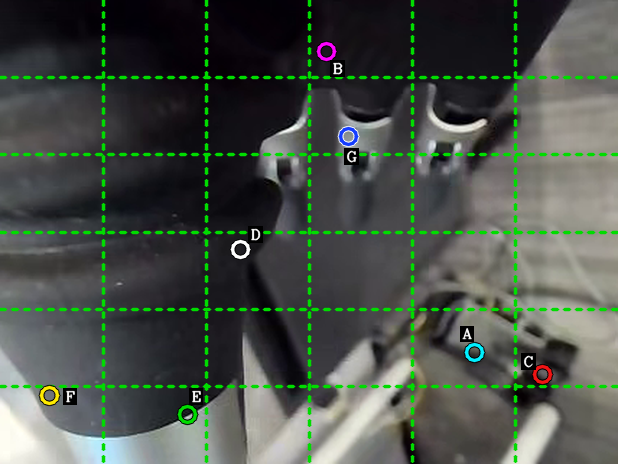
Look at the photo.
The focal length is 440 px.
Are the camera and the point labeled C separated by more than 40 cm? yes
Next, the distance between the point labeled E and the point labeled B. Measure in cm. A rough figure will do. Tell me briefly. approx 6 cm
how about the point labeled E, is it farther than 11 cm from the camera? no
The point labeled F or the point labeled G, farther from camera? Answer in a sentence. It would be the point labeled G.
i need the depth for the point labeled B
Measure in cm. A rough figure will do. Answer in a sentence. The point labeled B sits about 7 cm away.
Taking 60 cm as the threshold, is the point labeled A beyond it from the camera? yes
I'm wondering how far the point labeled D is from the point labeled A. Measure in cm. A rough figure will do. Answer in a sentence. I get 103 cm.
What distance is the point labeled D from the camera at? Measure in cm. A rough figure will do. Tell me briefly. 7 cm from the camera.
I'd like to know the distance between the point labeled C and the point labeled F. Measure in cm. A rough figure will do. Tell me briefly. Roughly 105 cm.
